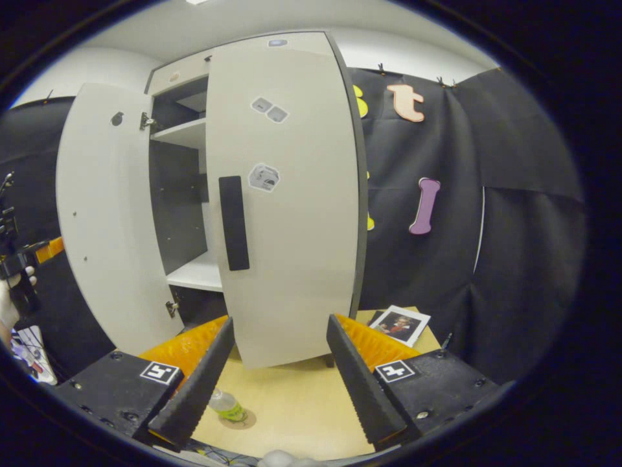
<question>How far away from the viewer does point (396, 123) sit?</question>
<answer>The depth is 80.0 centimeters.</answer>
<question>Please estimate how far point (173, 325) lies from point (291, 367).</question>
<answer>Close to 38.7 centimeters.</answer>
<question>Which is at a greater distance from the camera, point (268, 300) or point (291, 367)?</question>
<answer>Point (291, 367) is more distant.</answer>
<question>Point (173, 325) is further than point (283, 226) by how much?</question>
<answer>12.0 centimeters more distance.</answer>
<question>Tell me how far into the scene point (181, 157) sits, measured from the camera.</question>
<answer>48.4 centimeters or so.</answer>
